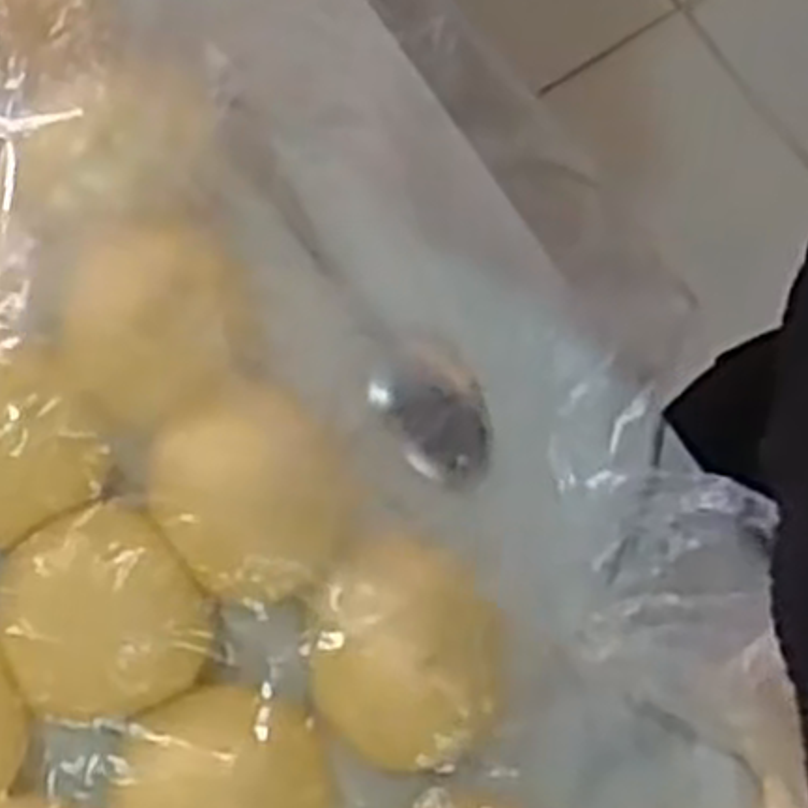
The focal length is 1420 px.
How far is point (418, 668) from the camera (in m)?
0.456
